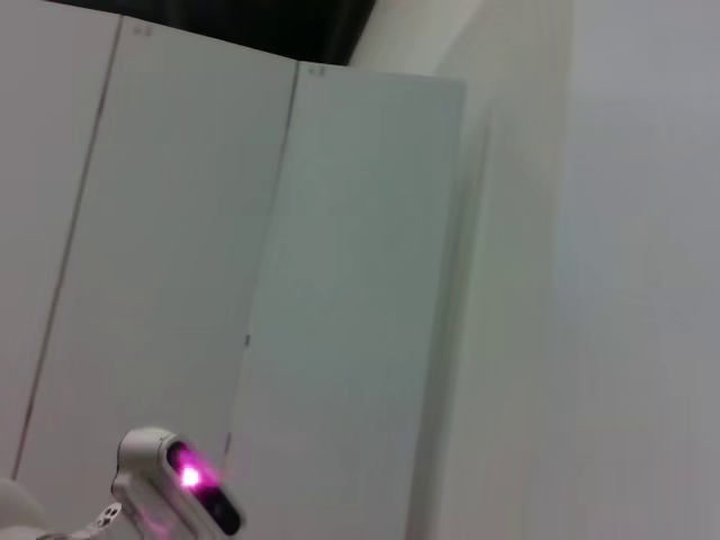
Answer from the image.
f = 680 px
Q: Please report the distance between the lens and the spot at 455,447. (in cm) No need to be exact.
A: 119
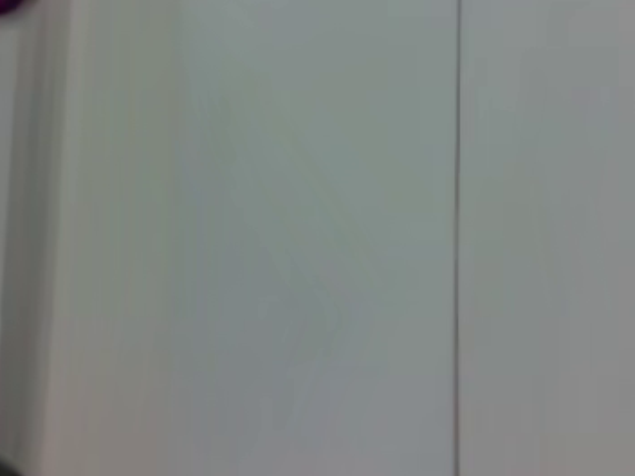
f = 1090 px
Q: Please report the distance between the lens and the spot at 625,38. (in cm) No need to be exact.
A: 48
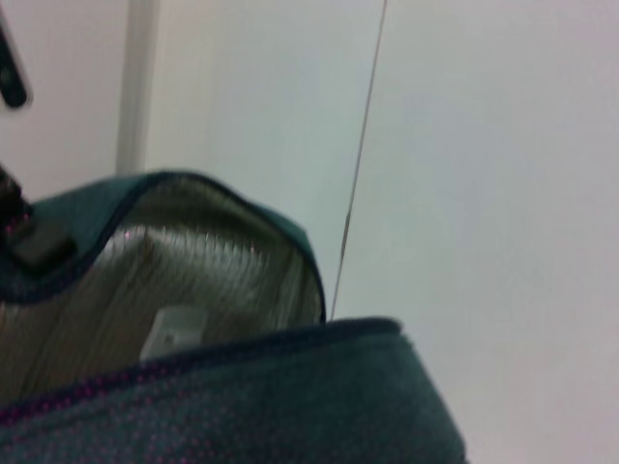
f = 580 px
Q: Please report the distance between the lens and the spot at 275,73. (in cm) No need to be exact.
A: 63
